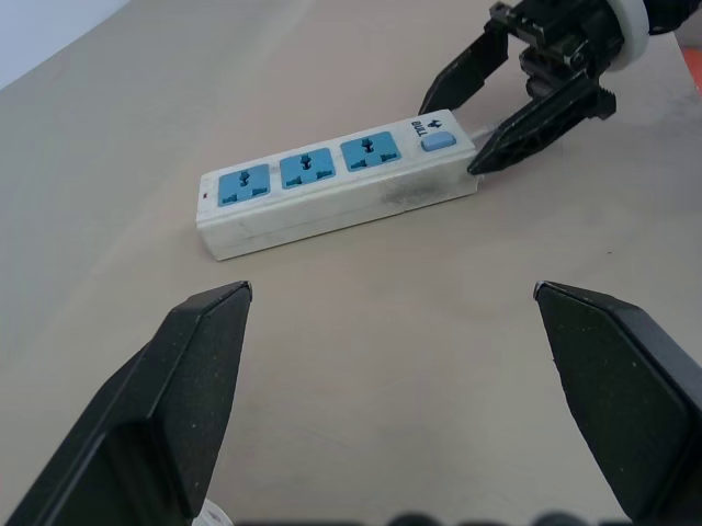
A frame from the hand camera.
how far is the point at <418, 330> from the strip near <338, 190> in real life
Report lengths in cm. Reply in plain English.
The 3D distance between the strip near <338, 190> and the point at <418, 330> comes to 9.6 cm.
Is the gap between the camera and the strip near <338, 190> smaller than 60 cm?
Yes.
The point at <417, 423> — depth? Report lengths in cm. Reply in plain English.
The point at <417, 423> lies at roughly 18.8 cm from the camera.
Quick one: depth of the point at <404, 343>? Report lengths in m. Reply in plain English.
Seen from the camera, the point at <404, 343> lies at a depth of 0.216 m.
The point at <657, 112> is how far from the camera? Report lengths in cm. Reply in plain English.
The depth of the point at <657, 112> is 29.9 cm.
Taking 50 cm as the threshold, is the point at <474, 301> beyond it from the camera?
No.
